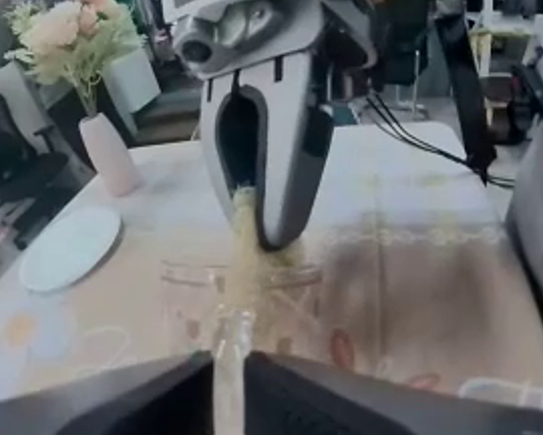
Input: Which one is less deep in the scene, the spot at pixel <433, 274> or the scrubber near <246, 230>?
Output: scrubber near <246, 230>
Input: What is the direct line distance between the scrubber near <246, 230> and the spot at pixel <375, 232> (inches)? Just the number.
Output: 6.7
Input: how much behind the spot at pixel <375, 232> is the spot at pixel <37, 174>
In inches, please. Just the number.
Output: 51.6
Input: Tell me how far into the scene the spot at pixel <47, 190> sits, measured from the camera. In inches, please. Just the number.
Output: 70.5
Input: The spot at pixel <320, 103>: more than 2.7 inches from the lens or not? Reply YES or NO.
Output: YES
Input: From where this photo was taken, how far away is the spot at pixel <159, 89> (inches)? Just the number.
Output: 111.0
Input: At what distance from the camera does the spot at pixel <268, 27> appear (inches)? Just the number.
Output: 5.3
Input: In three-dimensional space, how far apart are the spot at pixel <47, 190> and the spot at pixel <268, 27> (inches)? Just the number.
Output: 90.1
